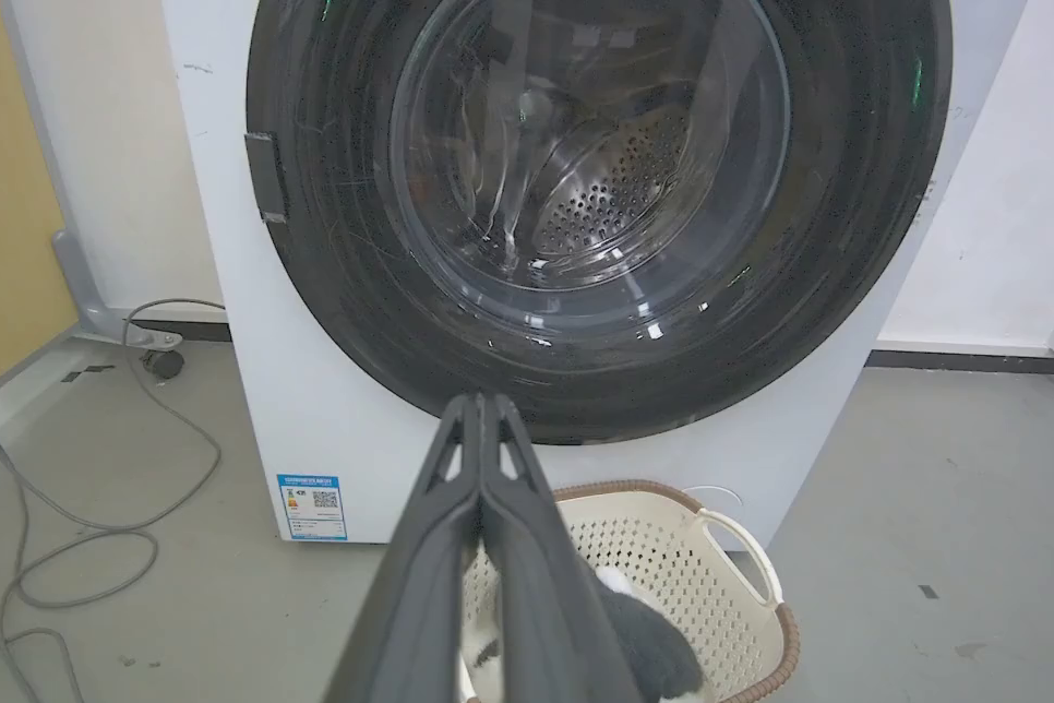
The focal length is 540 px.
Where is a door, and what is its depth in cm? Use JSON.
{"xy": [343, 272], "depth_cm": 43.7}
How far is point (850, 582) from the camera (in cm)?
68.6
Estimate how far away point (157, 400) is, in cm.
94.9
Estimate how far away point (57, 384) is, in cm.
98.2
